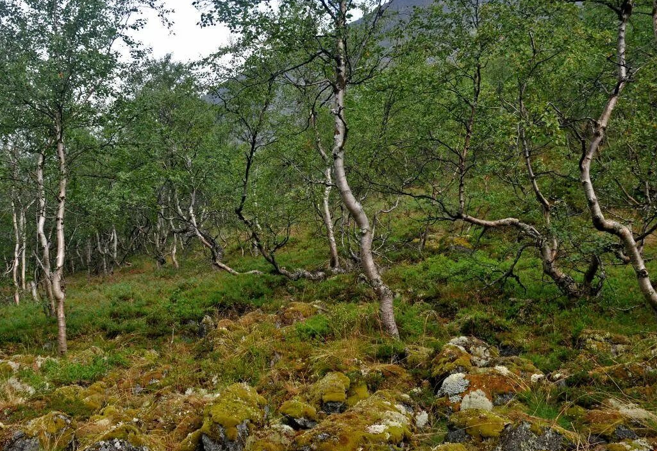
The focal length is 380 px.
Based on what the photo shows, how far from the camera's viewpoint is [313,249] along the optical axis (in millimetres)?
24451

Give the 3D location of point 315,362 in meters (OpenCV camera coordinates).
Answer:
(-0.33, 3.28, 9.29)

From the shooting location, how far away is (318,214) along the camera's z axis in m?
20.5

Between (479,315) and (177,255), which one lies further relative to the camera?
(177,255)

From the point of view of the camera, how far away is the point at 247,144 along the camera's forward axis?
1740cm

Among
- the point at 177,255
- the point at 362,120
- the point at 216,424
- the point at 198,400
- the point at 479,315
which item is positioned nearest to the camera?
the point at 216,424

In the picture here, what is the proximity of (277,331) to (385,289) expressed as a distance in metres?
3.50

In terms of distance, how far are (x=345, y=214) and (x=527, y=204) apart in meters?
10.0

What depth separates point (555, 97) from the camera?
1699cm

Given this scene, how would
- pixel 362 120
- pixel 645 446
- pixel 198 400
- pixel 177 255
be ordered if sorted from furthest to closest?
1. pixel 177 255
2. pixel 362 120
3. pixel 198 400
4. pixel 645 446

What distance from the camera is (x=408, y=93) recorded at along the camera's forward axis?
1274 cm

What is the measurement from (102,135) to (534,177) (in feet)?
51.3

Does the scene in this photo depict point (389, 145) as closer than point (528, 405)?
No

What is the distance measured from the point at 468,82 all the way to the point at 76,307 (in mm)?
21791

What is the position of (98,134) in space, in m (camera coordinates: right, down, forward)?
(-11.35, -4.48, 18.21)

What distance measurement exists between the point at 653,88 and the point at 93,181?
27.1 meters

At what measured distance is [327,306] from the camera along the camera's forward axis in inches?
537

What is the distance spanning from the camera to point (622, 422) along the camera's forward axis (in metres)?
5.43

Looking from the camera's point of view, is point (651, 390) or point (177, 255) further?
point (177, 255)

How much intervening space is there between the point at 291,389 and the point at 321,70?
460 inches

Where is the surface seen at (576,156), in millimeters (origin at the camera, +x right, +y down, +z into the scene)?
(11247, -3161, 18207)

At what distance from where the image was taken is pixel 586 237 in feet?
37.4

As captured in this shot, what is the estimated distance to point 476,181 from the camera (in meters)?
21.6
